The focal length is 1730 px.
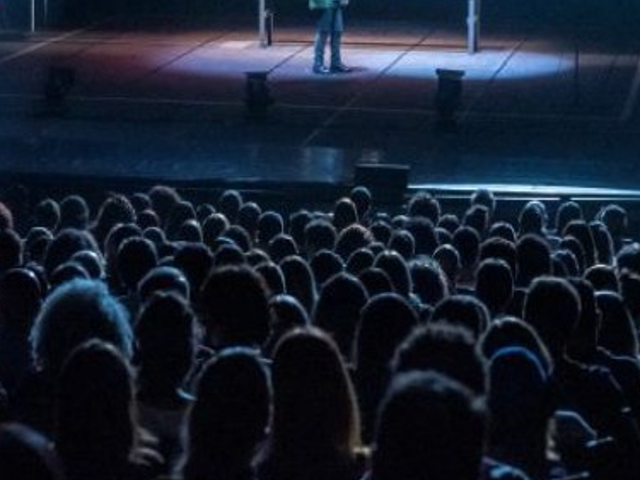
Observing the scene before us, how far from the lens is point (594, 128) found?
15801 millimetres

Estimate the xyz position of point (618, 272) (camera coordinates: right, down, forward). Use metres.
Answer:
(1.21, 0.13, 7.08)

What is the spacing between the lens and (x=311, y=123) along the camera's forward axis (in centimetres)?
1587

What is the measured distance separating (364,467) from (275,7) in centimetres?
2183

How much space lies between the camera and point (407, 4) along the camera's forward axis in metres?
25.3

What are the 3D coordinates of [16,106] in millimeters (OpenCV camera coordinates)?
(-2964, -1298, 16821)

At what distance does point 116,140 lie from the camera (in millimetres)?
15152

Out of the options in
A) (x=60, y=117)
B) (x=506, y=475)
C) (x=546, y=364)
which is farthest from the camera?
(x=60, y=117)

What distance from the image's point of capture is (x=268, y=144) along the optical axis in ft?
49.2

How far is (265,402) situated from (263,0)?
1751 cm

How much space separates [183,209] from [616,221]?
2622 millimetres

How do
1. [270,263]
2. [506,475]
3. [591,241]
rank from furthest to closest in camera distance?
[591,241], [270,263], [506,475]

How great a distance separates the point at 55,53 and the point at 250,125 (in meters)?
5.79

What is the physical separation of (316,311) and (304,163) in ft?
28.3

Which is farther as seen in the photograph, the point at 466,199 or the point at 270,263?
the point at 466,199

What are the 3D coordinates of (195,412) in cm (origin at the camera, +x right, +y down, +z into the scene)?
(-26, 36, 365)

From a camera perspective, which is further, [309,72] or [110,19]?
[110,19]

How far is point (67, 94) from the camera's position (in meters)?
17.1

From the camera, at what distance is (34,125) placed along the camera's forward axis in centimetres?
1590

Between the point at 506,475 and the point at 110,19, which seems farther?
the point at 110,19

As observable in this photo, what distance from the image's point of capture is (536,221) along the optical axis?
967 centimetres

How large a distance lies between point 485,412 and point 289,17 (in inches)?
882

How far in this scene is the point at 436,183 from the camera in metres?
13.7
